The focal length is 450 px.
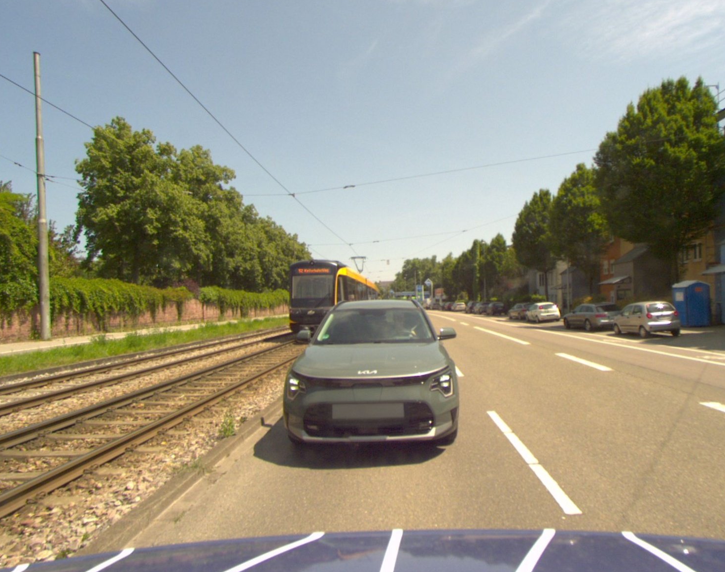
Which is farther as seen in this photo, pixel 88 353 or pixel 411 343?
pixel 88 353

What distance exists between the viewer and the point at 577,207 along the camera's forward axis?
3369cm

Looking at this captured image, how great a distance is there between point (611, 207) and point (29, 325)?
29.3 m

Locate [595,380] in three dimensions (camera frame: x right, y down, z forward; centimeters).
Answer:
(458, 185, 831)

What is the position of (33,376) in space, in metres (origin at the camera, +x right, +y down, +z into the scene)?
(-7.48, 2.11, 10.91)

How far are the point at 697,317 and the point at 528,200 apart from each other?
28696mm

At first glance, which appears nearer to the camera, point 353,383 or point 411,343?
point 353,383

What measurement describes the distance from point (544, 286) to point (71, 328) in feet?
158

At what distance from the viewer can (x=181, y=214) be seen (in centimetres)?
3424

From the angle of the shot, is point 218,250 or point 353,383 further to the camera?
point 218,250

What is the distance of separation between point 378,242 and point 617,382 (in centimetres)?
2425

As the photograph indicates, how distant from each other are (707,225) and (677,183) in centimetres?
272

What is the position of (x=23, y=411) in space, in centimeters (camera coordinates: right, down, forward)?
(-542, 205, 766)

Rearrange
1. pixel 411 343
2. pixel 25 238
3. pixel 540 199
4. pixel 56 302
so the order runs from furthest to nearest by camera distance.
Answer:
pixel 540 199 → pixel 56 302 → pixel 25 238 → pixel 411 343

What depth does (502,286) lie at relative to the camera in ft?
225

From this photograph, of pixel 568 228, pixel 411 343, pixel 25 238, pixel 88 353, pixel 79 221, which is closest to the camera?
pixel 411 343

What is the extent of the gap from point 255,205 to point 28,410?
54.5 m

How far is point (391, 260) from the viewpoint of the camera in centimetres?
4588

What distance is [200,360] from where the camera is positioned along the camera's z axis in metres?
13.8

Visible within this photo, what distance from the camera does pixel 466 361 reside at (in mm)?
11844

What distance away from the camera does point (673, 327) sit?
17.2 m

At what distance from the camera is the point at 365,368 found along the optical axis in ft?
14.9

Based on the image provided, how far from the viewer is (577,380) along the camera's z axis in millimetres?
8410
